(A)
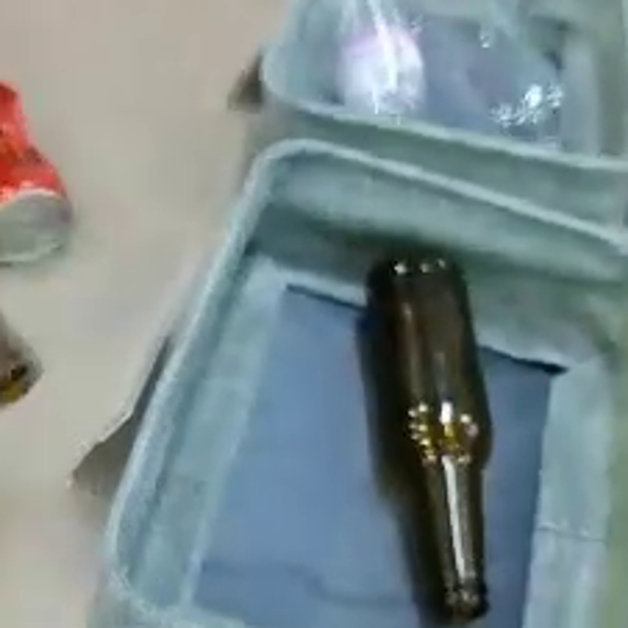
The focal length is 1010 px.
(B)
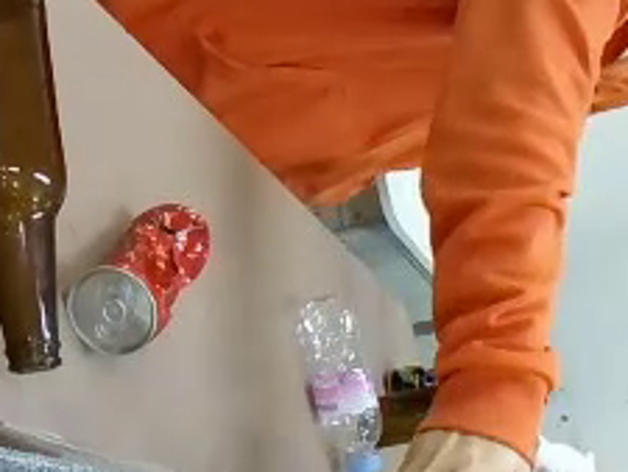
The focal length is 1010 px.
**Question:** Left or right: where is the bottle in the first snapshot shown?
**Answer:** right

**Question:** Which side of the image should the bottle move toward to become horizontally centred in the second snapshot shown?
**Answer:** right

